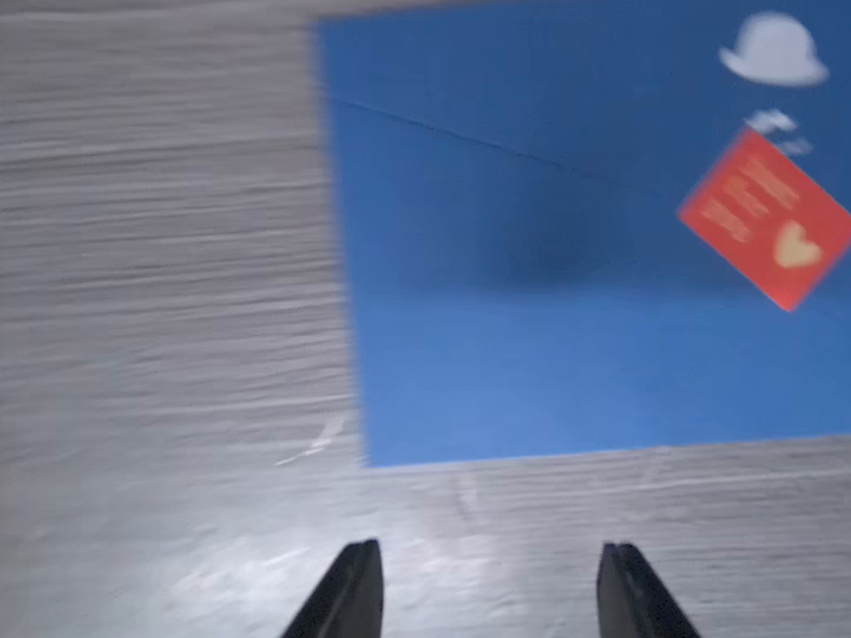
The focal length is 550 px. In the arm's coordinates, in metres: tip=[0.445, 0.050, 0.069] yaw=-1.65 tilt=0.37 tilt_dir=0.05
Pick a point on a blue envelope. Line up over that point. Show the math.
Blue envelope: pixel (509, 355)
Where the gripper would land: (519, 438)
Gap right in the picture ≈ -0.003 m
Gap up in the picture ≈ 0.022 m
Picture right, in the arm's axes = (cos(yaw), sin(yaw)) = (cos(-1.65), sin(-1.65)) = (-0.079, -0.997)
Picture up, in the arm's axes = (-sin(yaw), cos(yaw)) = (0.997, -0.079)
Move = gap right × picture right + gap up × picture up = -0.003 × (-0.079, -0.997) + 0.022 × (0.997, -0.079) = (0.022, 0.001) m
Target = tip + move = (0.445, 0.050) + (0.022, 0.001) = (0.467, 0.051) m
Length of the move = √(0.022² + 0.001²) = 0.022 m
Lined up to begin with (within 0.02 m)? 0.022 ≥ 0.02, so no
